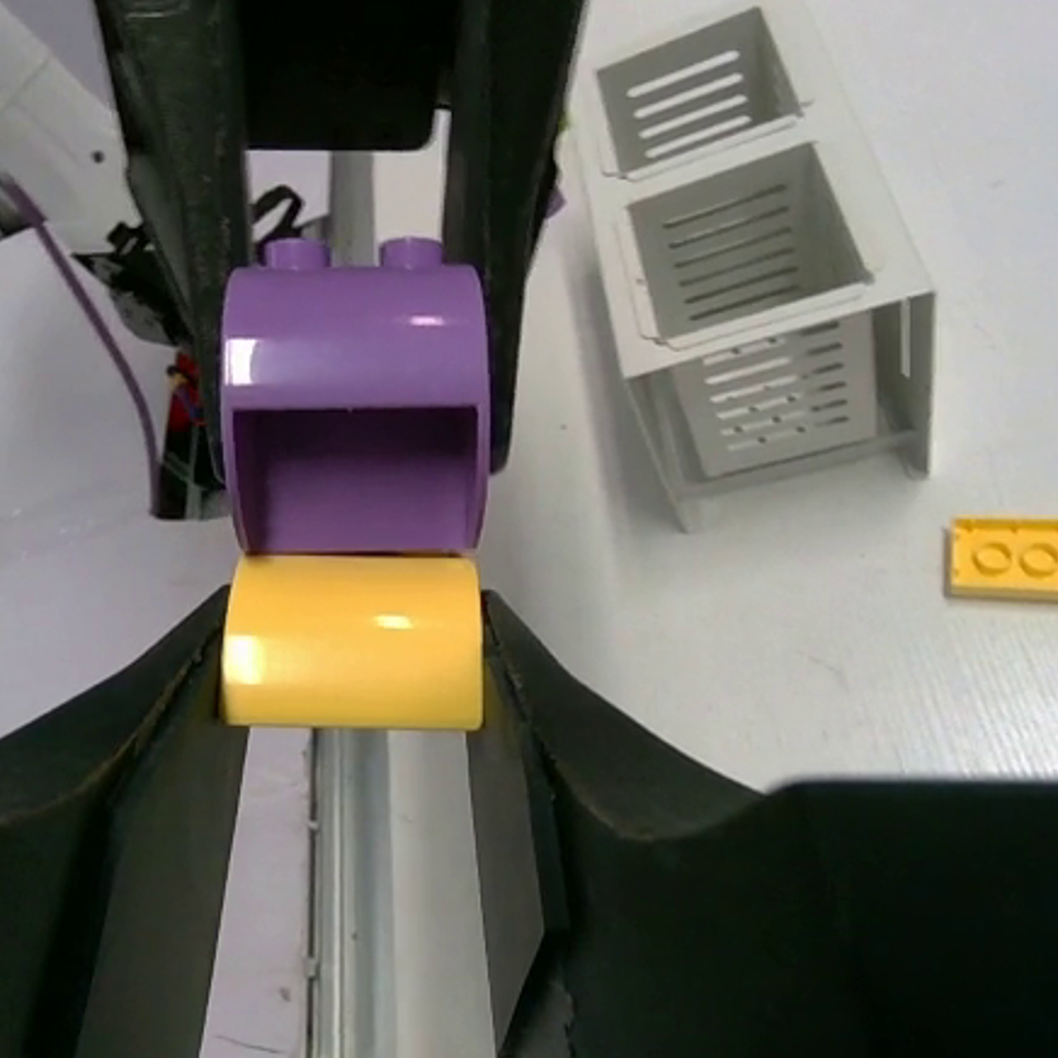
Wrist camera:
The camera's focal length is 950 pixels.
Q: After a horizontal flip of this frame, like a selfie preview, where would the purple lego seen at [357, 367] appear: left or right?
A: right
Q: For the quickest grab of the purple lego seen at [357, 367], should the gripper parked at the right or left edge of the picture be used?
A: left
